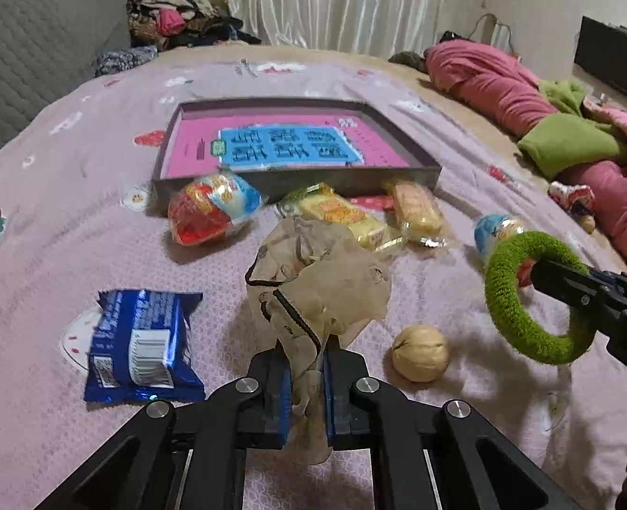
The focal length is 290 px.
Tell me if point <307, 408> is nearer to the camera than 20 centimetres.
Yes.

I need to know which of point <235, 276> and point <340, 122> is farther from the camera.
Between point <235, 276> and point <340, 122>, the greater distance from the camera belongs to point <340, 122>.

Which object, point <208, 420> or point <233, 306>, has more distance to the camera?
Between point <208, 420> and point <233, 306>, the more distant from the lens is point <233, 306>.

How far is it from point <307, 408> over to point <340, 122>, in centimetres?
From point <307, 408> to point <340, 122> it is 42.8 centimetres.

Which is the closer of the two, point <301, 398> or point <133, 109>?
Between point <301, 398> and point <133, 109>, the lens is nearest to point <301, 398>.

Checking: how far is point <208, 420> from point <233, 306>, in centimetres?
The estimated distance from point <233, 306> to point <208, 420> is 11.6 centimetres.

